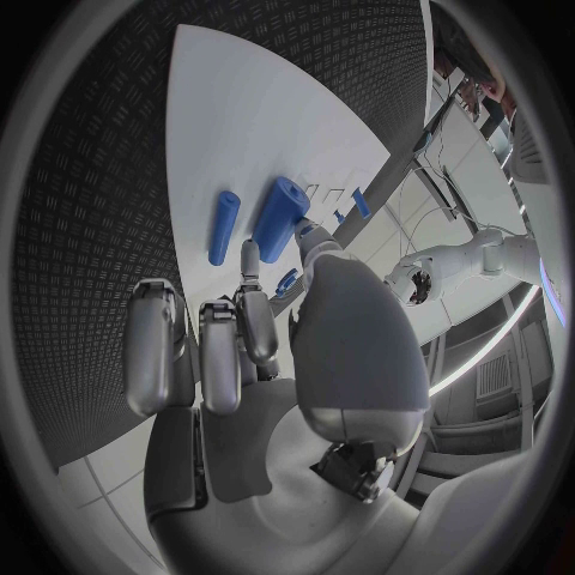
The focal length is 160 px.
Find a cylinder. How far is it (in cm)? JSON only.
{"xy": [228, 204], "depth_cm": 8.8}
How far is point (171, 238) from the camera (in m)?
0.094
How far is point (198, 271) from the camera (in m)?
0.132
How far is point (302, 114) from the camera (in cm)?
8.4
